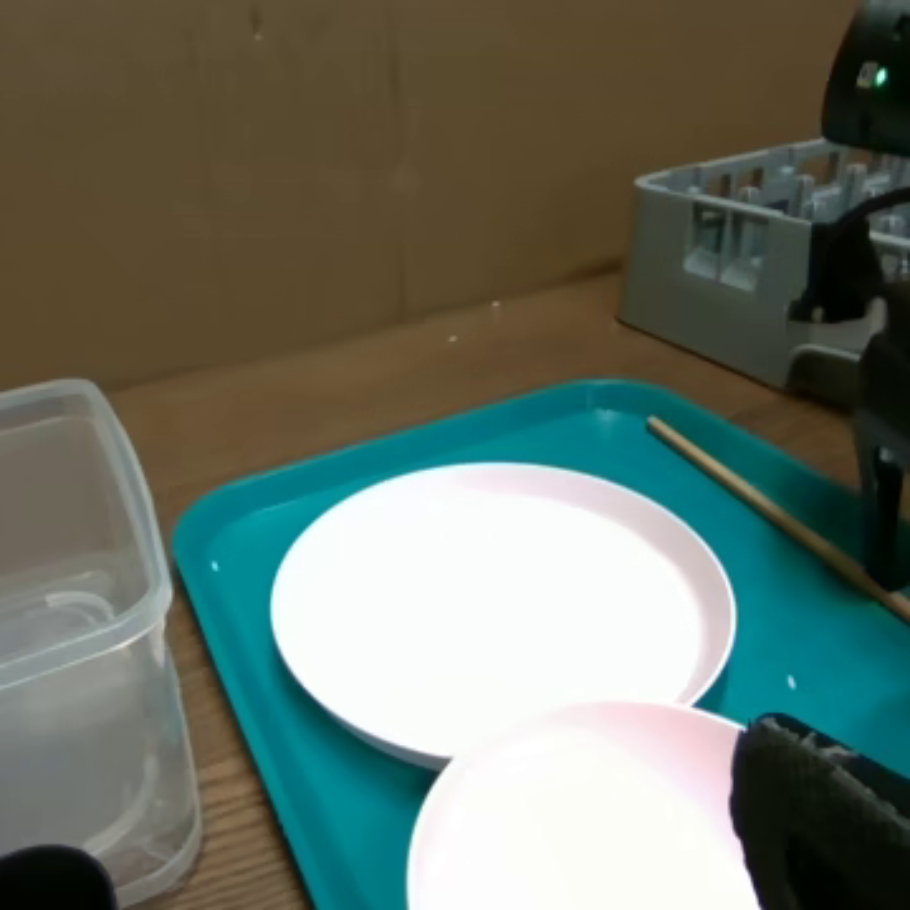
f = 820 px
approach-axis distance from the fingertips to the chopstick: 24 centimetres
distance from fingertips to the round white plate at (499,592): 27 centimetres
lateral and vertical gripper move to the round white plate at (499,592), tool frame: right: 7 centimetres / down: 14 centimetres
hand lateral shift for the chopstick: right: 21 centimetres
